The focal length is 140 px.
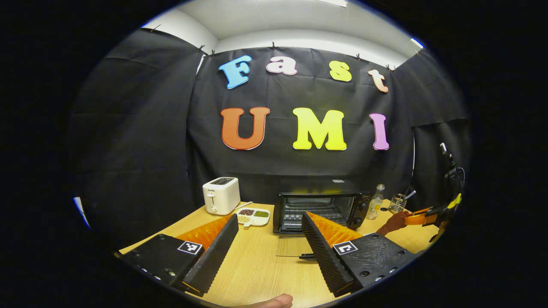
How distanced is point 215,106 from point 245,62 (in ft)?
1.517

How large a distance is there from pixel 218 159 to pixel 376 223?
3.089 feet

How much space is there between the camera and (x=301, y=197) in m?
0.392

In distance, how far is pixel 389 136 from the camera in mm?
699

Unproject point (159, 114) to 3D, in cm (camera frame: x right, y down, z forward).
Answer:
(-61.6, -25.5, 52.4)

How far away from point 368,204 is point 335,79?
915 mm

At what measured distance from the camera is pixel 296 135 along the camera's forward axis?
78.6cm

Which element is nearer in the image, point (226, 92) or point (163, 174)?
point (163, 174)

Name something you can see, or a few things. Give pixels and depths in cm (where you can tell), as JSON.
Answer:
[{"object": "oven", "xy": [321, 207], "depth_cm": 56.3}, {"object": "door handle", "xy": [294, 234], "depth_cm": 40.4}, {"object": "white toaster", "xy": [220, 195], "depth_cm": 52.0}, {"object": "food", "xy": [392, 222]}]

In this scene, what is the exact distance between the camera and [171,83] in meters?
0.552

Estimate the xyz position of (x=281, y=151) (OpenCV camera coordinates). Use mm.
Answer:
(49, -28, 789)

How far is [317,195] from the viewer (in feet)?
1.263

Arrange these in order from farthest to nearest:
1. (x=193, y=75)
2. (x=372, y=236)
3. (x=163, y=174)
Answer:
1. (x=193, y=75)
2. (x=163, y=174)
3. (x=372, y=236)

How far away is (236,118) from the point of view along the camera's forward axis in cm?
79.7

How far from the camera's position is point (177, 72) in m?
0.564

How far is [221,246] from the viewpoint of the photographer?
83mm

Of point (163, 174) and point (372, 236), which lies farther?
point (163, 174)

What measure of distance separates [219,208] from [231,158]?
36.6 cm
